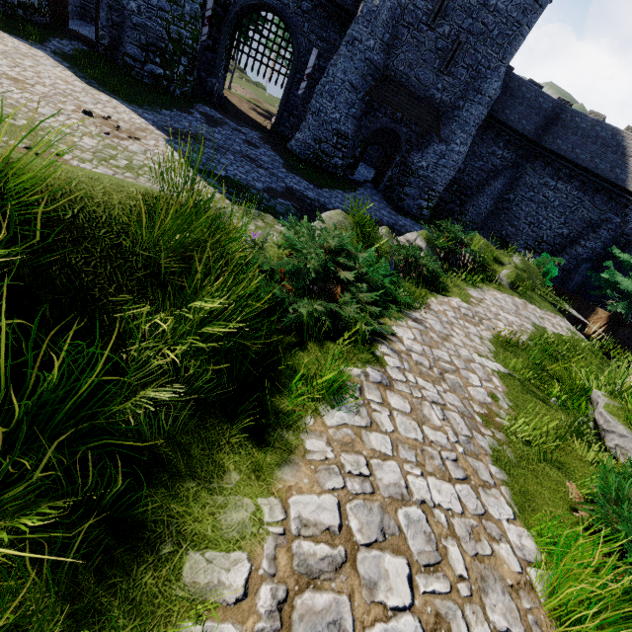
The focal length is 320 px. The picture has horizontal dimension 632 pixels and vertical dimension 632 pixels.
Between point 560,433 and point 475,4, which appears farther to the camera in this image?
point 475,4

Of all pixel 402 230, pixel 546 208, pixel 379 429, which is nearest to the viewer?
pixel 379 429

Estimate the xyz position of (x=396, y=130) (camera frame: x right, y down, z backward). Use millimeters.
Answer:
(5715, -13147, -22438)

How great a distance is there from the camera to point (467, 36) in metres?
19.3

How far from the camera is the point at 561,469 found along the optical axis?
4129mm

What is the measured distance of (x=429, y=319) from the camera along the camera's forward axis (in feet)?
21.4

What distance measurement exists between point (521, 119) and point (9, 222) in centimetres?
3078

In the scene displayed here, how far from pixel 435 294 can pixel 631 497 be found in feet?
18.5

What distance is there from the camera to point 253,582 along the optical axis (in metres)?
1.74

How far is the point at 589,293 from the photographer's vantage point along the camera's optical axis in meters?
21.4

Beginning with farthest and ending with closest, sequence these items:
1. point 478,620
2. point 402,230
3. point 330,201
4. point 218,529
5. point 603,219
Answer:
point 603,219
point 402,230
point 330,201
point 478,620
point 218,529

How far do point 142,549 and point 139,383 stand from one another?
3.49 ft

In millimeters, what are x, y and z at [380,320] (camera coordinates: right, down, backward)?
(1143, 78, -5582)

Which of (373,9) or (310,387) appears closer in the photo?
(310,387)

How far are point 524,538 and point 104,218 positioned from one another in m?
4.73

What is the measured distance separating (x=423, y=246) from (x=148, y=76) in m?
20.1

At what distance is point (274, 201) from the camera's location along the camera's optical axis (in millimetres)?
13461

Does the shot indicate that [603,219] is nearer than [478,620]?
No

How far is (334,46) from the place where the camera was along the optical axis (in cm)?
2186

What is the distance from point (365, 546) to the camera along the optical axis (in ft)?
6.95

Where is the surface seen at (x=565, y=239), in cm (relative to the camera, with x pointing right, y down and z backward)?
(1853, -569, -2348)

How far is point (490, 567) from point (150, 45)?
85.8ft

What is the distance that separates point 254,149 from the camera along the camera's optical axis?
18.9 meters
